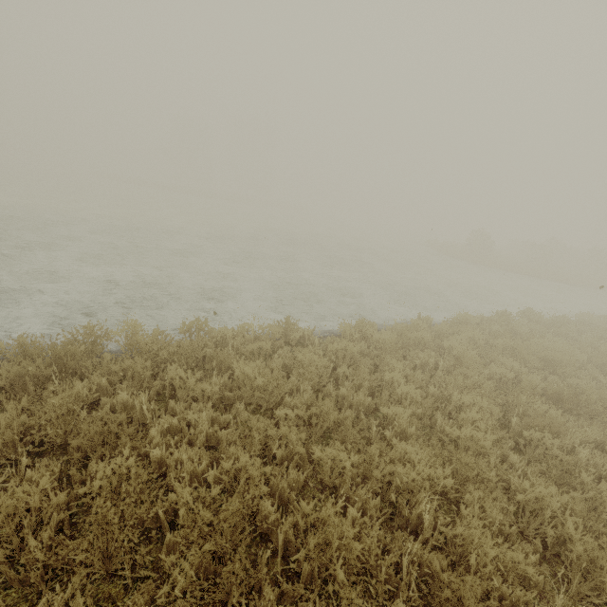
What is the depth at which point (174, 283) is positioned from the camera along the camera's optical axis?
9953mm

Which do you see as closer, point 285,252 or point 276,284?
point 276,284

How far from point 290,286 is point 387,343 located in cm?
577

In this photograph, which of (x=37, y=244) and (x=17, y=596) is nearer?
(x=17, y=596)

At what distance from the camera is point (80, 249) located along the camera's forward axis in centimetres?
1164

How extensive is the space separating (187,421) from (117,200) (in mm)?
31743

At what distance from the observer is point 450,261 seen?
84.8ft

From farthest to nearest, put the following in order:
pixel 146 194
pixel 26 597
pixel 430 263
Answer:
pixel 146 194, pixel 430 263, pixel 26 597

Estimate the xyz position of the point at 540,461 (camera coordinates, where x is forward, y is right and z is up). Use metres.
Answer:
(4.45, 3.47, -2.32)

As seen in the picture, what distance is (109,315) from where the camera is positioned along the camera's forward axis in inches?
283

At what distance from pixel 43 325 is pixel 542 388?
34.9 feet

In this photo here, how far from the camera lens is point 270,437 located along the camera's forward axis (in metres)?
3.82

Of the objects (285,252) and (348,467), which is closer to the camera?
(348,467)

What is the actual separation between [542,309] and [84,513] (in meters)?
18.8

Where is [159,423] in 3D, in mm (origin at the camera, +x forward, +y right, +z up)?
(4082, -1933, -1614)

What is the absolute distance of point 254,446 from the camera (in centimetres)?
370

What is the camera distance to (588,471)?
4051 millimetres

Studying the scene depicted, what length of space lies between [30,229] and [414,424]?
655 inches

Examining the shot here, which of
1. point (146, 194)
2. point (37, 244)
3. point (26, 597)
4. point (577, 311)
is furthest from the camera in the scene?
point (146, 194)

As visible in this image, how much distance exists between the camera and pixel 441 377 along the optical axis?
6.30m
